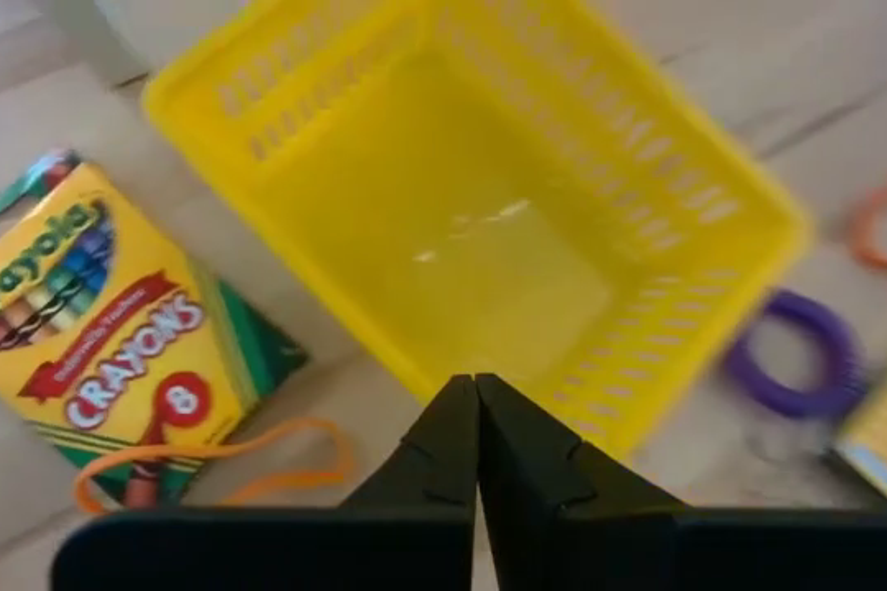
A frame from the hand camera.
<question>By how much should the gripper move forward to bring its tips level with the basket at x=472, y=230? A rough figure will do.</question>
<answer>10 centimeters.</answer>
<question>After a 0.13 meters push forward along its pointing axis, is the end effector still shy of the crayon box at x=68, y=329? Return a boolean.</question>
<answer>False</answer>
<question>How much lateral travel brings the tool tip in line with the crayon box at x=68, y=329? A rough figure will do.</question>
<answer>12 centimeters to the left.</answer>
